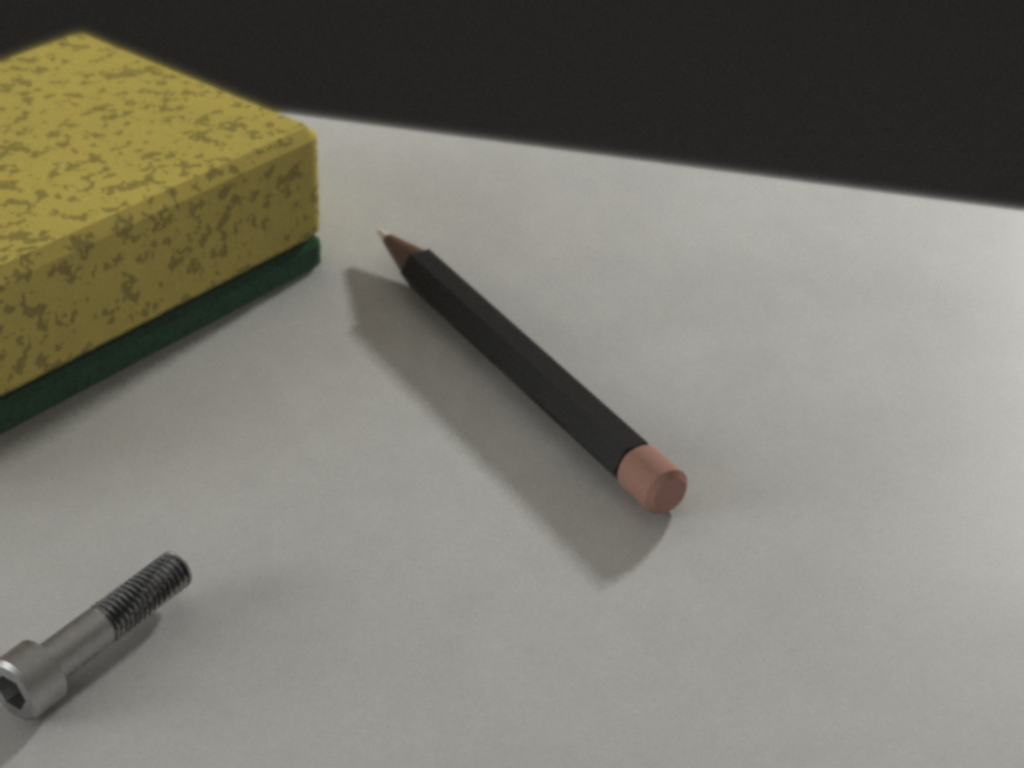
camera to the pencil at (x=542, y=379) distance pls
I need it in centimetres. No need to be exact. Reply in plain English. Relative to the camera, the pencil at (x=542, y=379) sits at a depth of 30 centimetres.
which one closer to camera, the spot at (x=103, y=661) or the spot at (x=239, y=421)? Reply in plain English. Out of the spot at (x=103, y=661) and the spot at (x=239, y=421), closest to the camera is the spot at (x=103, y=661).
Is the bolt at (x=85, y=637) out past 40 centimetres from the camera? no
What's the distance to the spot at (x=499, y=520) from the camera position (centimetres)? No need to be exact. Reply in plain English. Seen from the camera, the spot at (x=499, y=520) lies at a depth of 28 centimetres.
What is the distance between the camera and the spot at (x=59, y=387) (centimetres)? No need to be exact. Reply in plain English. The spot at (x=59, y=387) lies at roughly 30 centimetres from the camera.
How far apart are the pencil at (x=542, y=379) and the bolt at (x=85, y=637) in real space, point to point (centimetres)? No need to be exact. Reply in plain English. Between the pencil at (x=542, y=379) and the bolt at (x=85, y=637), the distance is 9 centimetres.
